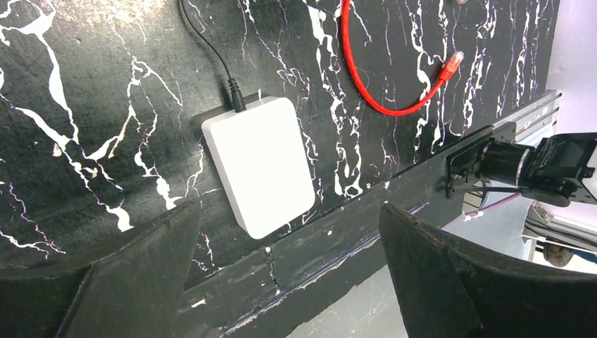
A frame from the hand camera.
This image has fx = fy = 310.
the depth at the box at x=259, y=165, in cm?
23.5 centimeters

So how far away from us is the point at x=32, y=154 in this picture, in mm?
174 millimeters

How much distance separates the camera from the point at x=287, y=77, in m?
0.256 meters

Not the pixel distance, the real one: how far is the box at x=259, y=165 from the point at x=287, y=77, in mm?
80 millimeters

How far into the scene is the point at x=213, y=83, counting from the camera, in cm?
22.3 centimeters

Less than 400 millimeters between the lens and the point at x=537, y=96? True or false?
false

